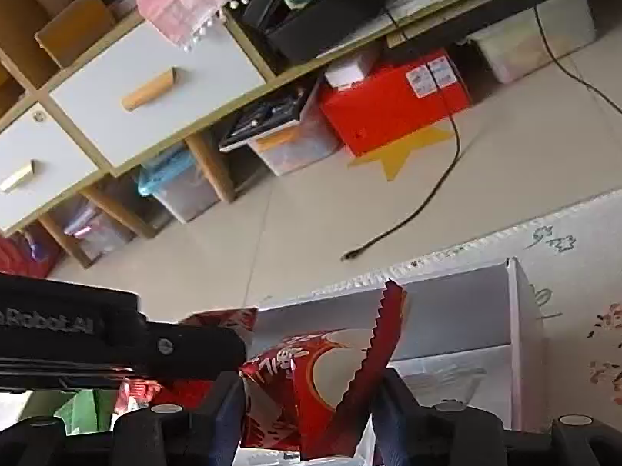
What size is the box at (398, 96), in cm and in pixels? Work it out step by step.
Real span ≈ 21.8 cm
Edge pixels: (332, 126), (455, 71)
Span in the image = sqrt((455 - 332)^2 + (126 - 71)^2) = 135 px
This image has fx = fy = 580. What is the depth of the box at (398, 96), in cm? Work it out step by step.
Depth = focal length * real span / span in the image = 580 * 21.8 / 135 = 93.7 cm
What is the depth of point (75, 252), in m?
1.263
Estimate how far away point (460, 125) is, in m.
0.867
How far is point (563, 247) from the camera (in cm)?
21.5
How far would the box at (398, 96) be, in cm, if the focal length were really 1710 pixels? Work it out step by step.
Depth = focal length * real span / span in the image = 1710 * 21.8 / 135 = 276.1 cm
